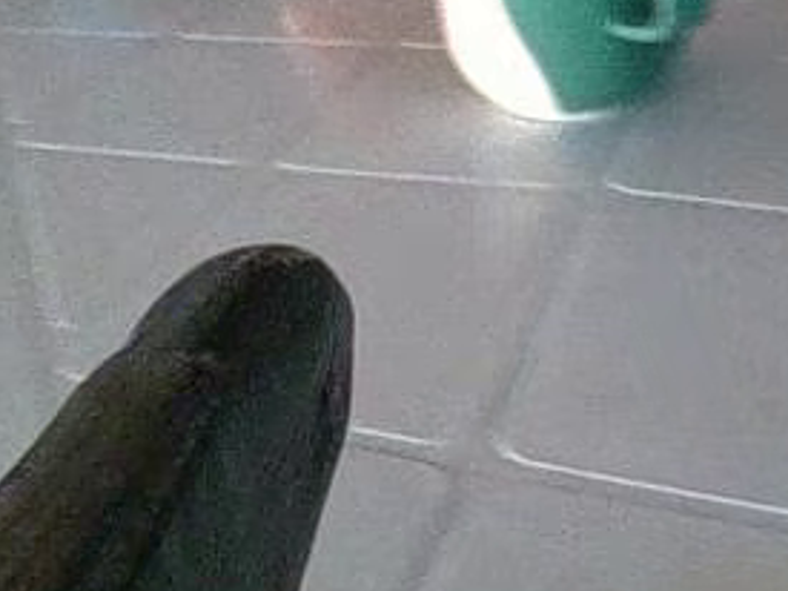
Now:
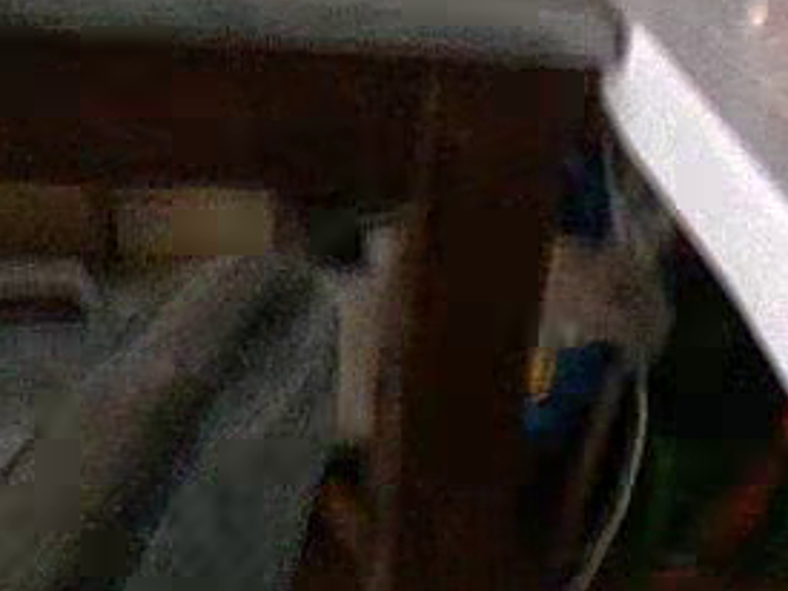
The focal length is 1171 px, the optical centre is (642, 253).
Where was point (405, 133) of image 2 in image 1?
out of view
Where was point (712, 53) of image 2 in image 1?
[1, 138]
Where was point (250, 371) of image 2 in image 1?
on the gripper
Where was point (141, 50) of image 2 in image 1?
out of view
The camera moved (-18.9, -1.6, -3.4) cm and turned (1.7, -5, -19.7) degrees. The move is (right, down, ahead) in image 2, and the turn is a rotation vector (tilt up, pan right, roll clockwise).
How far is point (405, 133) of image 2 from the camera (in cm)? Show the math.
In image 1: out of view, so can't triangulate
Depth ~ 47.2 cm
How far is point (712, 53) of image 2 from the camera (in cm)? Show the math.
In image 1: (1, 138)
Lens distortion: small
Corrected for the turn = (1, 138) rotated by (-1.7, 5, 19.7) degrees = (195, -7)
Parallax in x = 195 - 712 = -517 px
Pixels from centre = 195 - 642 = -447 px
Depth = (focal length * move right - pixels from centre * move ahead) / parallax = (1171 * (-18.9) - (-447) * (-3.4)) / (-517) = (-22131.9 - 1519.8) / (-517) = -23651.7 / (-517) = 45.7 cm
